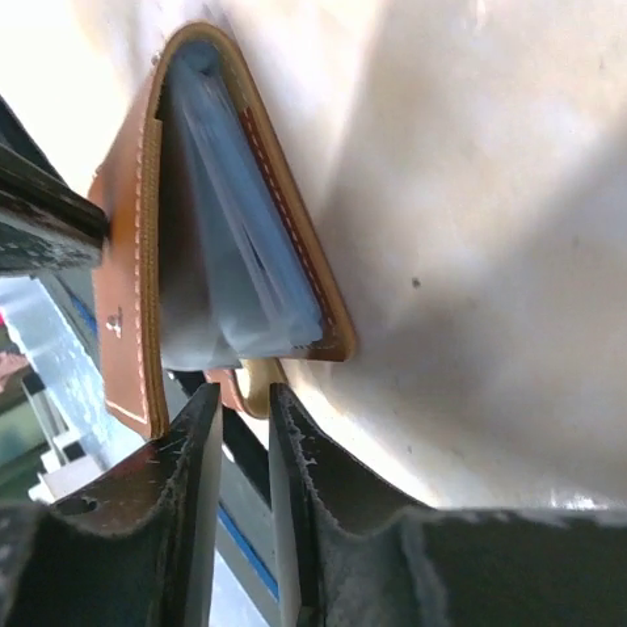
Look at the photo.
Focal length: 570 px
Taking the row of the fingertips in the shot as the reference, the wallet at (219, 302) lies above it.
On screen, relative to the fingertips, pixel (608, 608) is lower.
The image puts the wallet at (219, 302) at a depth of 5 inches.
